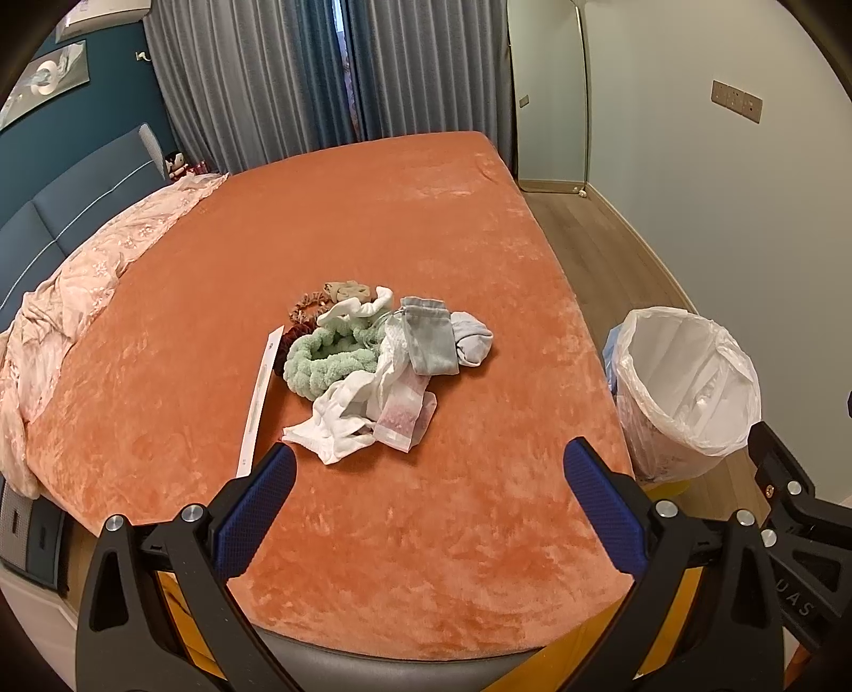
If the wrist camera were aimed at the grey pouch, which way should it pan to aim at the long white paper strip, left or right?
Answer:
Left
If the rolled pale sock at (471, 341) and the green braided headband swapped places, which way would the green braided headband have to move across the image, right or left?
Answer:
Right
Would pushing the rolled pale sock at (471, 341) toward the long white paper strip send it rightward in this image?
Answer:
No
